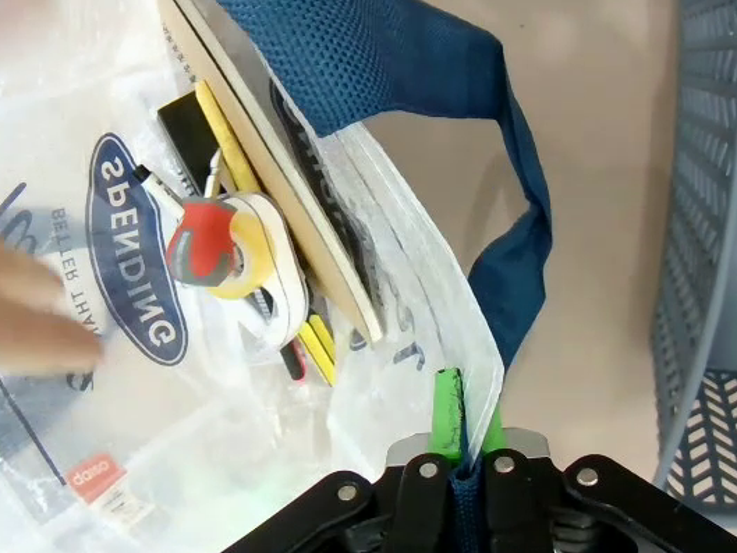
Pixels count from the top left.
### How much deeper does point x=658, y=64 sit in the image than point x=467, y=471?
119 mm

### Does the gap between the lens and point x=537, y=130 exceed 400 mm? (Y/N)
N

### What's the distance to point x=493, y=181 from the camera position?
285 mm

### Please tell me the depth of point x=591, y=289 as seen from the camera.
281 mm

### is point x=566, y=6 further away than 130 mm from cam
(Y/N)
Y

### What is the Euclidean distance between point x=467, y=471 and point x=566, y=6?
245 mm

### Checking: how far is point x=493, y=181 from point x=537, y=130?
40 mm

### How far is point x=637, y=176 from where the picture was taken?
250 mm

